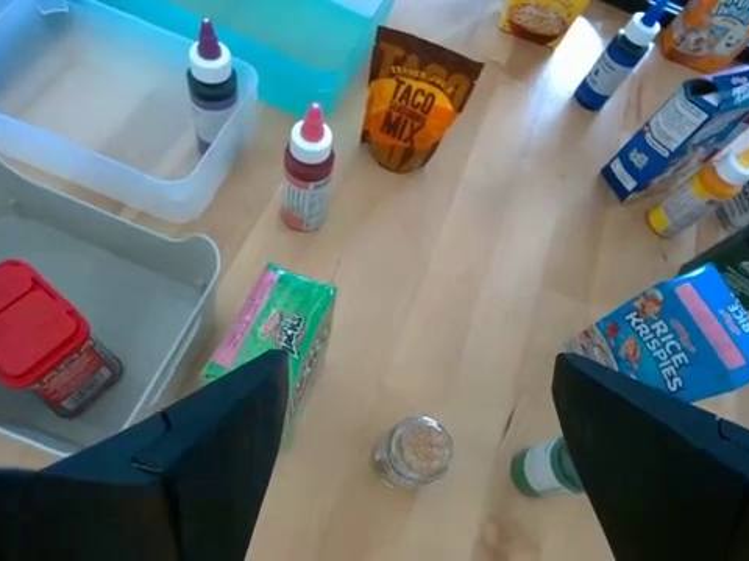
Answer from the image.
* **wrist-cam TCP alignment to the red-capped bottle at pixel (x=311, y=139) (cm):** left: 5.1, up: 3.3
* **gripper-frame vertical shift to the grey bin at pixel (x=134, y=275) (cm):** down: 6.2
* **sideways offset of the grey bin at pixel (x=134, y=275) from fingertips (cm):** left: 18.3
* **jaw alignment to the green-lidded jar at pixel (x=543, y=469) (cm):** right: 9.7, down: 16.3
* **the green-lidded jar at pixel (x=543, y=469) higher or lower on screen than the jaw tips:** lower
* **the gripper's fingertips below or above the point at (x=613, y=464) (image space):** above
